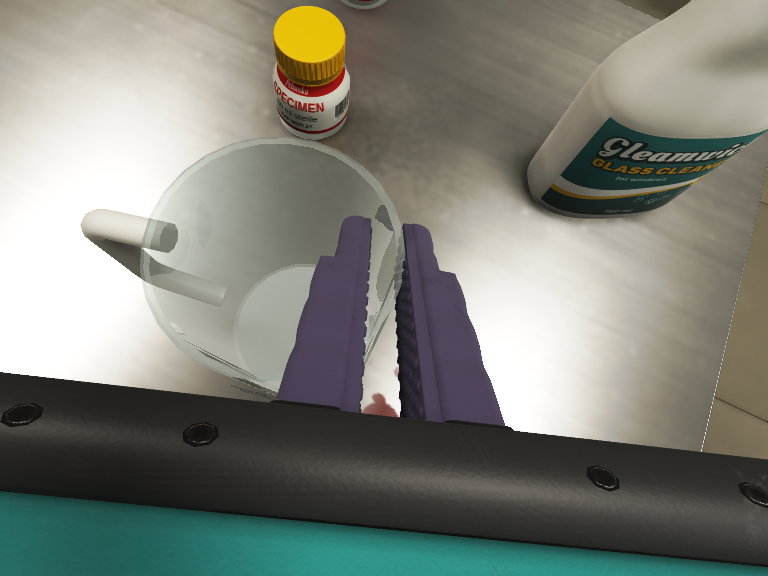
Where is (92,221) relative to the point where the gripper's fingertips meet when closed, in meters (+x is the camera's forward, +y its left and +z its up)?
(-0.016, 0.110, 0.009)

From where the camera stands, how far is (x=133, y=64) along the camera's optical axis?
0.350 meters

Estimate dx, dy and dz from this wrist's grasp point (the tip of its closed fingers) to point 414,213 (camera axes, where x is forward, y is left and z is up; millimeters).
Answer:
(130, -21, 33)

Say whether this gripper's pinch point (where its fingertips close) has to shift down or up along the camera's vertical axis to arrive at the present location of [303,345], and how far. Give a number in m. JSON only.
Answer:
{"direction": "down", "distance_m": 0.030}

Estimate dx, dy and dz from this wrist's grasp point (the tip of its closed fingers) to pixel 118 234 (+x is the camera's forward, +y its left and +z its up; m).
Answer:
(-0.018, 0.100, 0.004)

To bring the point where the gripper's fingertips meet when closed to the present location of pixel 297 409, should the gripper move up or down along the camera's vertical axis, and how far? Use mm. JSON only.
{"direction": "down", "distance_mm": 35}

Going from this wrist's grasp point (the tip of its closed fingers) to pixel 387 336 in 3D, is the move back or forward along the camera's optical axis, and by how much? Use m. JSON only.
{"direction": "forward", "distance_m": 0.103}

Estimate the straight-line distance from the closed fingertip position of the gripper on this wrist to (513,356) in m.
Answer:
0.147

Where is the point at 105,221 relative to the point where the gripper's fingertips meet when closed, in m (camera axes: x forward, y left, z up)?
(-0.017, 0.105, 0.008)

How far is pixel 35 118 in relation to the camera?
0.330 metres

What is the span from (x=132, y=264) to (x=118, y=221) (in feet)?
0.152

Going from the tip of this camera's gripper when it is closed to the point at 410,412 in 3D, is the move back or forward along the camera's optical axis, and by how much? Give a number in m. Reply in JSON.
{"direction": "back", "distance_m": 0.094}

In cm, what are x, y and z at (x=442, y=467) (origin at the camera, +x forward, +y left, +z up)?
(7.1, -0.8, -2.5)

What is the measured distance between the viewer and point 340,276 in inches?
5.78

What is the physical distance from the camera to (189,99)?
1.136 ft

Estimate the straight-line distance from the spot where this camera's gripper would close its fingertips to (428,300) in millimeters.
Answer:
70

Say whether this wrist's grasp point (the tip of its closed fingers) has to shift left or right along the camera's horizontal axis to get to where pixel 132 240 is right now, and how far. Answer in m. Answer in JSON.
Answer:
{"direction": "left", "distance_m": 0.095}

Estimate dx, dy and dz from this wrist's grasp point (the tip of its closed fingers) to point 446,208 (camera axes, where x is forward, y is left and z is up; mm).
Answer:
(134, -43, 37)
